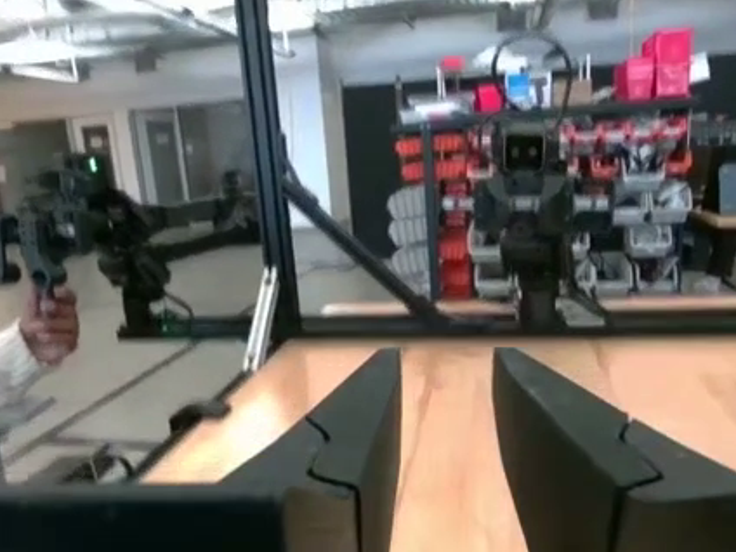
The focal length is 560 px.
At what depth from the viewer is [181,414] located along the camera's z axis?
0.597 meters

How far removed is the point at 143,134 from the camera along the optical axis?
15.691 ft

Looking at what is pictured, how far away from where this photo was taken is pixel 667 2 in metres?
4.135

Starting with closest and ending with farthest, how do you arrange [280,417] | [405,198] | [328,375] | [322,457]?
[322,457], [280,417], [328,375], [405,198]

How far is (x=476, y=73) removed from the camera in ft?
12.046

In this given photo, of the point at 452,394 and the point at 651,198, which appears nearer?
the point at 452,394

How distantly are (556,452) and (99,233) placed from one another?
0.872 m

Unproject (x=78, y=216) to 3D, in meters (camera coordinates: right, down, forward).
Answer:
(-0.398, -0.082, 0.787)

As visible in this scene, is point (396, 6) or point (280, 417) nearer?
point (280, 417)

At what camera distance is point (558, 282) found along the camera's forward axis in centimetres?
74.1

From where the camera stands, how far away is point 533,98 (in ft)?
8.649

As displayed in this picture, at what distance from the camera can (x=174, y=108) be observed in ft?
15.616

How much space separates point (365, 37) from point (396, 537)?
4695 millimetres

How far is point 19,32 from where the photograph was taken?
4631mm

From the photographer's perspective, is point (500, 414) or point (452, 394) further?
point (452, 394)

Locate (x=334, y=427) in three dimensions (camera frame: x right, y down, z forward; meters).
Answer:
(-0.004, 0.019, 0.071)

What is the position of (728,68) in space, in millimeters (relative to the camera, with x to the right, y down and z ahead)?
(2486, -1432, 3736)

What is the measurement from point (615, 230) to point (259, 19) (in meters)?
1.924

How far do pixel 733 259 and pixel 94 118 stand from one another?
471.1 cm

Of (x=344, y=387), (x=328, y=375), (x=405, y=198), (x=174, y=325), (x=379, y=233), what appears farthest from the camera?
(x=379, y=233)

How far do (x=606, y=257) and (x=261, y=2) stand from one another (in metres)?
1.986

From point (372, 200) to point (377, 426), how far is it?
4.461 metres

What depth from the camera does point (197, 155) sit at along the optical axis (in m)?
4.834
